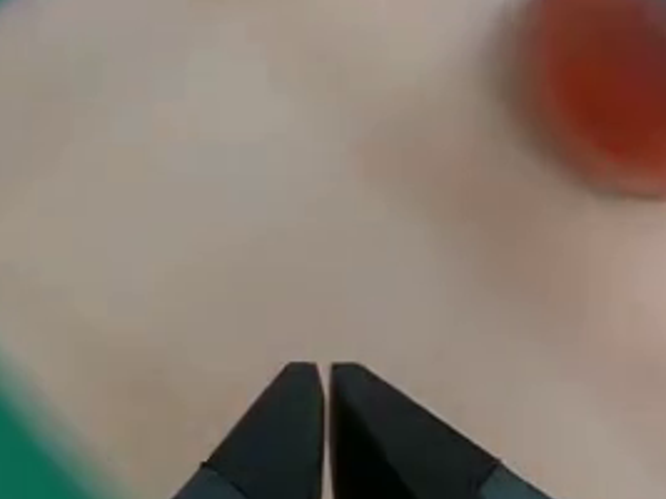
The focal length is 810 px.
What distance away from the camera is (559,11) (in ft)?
0.568

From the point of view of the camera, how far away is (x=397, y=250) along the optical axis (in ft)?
0.609

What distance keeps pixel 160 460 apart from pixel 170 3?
0.337ft

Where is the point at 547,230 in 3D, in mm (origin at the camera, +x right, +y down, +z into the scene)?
(49, -4, 193)

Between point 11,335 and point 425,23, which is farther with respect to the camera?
point 425,23

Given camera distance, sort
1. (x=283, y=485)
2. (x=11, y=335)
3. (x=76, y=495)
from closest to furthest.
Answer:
(x=283, y=485) < (x=11, y=335) < (x=76, y=495)

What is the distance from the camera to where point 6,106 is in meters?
0.174

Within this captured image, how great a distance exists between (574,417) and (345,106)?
8.7 cm

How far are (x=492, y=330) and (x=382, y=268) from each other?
0.093ft

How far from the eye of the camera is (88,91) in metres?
0.178

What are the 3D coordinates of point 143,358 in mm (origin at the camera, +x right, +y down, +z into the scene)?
(-41, 23, 170)

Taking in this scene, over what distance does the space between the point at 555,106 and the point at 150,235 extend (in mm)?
93

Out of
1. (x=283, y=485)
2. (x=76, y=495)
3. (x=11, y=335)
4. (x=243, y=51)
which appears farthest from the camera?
(x=76, y=495)

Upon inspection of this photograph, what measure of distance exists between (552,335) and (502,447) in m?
0.028

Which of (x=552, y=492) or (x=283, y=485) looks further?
(x=552, y=492)

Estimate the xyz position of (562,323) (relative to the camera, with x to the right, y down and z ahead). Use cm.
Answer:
(5.2, 1.7, 18.9)

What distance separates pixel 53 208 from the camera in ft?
0.564

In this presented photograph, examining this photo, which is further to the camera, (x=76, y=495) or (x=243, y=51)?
(x=76, y=495)

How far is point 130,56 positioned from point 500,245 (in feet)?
0.310

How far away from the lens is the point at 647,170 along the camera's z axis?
0.178 m

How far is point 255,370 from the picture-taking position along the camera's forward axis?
17.4cm

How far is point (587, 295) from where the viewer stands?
0.629 ft

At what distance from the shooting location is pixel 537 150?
0.644 ft
